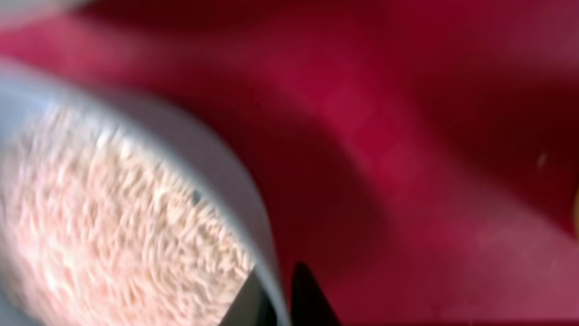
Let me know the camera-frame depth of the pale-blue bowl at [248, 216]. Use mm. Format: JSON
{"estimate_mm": 102}

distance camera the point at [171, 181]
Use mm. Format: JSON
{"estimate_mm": 99}

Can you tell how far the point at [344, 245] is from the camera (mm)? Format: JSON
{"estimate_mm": 114}

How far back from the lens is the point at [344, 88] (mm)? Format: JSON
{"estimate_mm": 95}

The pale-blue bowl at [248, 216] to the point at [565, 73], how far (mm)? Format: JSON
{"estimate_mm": 98}

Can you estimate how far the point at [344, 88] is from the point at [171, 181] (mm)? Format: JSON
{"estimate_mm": 57}

